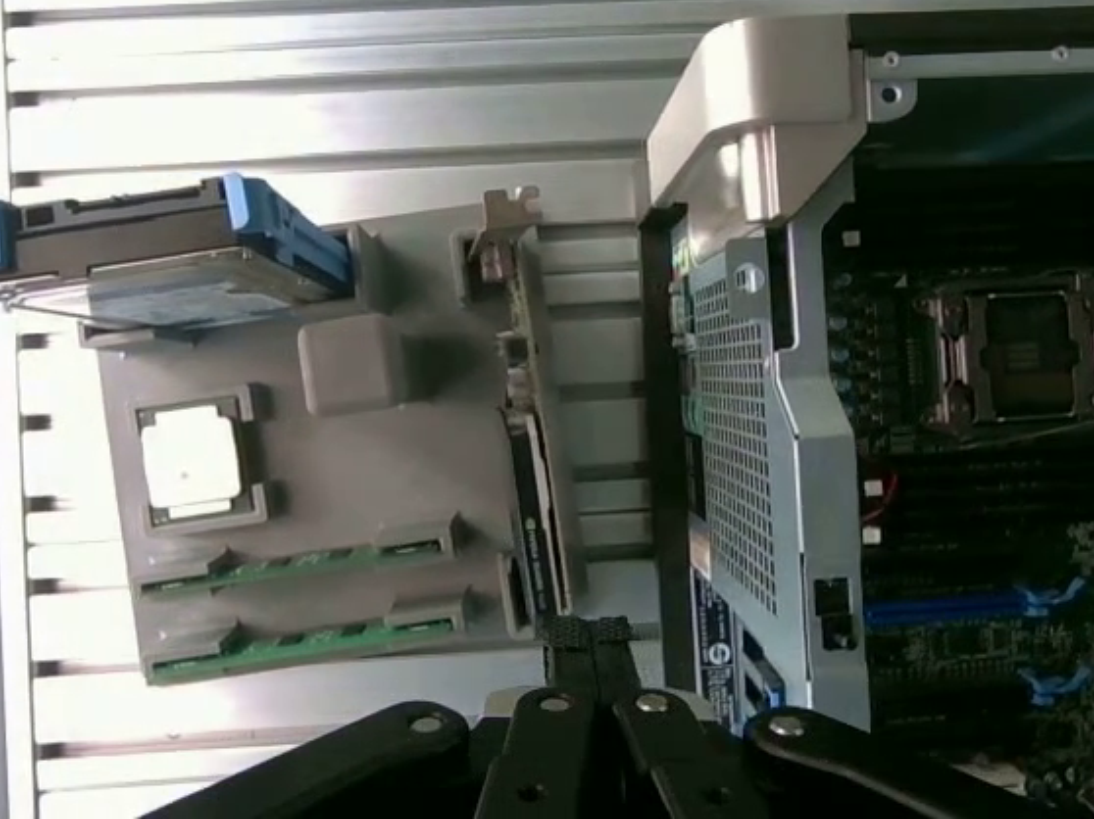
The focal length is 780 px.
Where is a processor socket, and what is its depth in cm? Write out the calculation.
Position in the image: (1022, 343)
Opposite edges: (1014, 278), (1024, 422)
Apparent span = sqrt((1024 - 1014)^2 + (422 - 278)^2) = 144 px
Real span: about 6.9 cm
Distance = focal length * real span / apparent span = 780 * 6.9 / 144 = 37.4 cm
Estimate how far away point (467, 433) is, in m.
0.372
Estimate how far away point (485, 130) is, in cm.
38.2
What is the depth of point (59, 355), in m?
0.376
